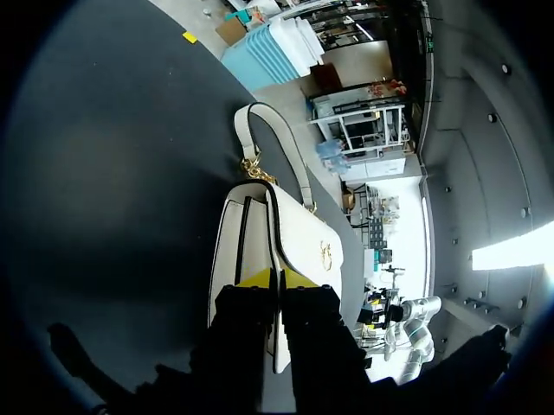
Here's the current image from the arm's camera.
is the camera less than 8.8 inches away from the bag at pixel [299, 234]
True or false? True
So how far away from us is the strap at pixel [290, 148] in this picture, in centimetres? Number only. 24.7
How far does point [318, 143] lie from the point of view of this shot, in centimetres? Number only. 364.4
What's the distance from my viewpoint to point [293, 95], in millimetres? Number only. 2770
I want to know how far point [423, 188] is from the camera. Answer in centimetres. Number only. 425.5
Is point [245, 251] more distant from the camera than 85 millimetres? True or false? True
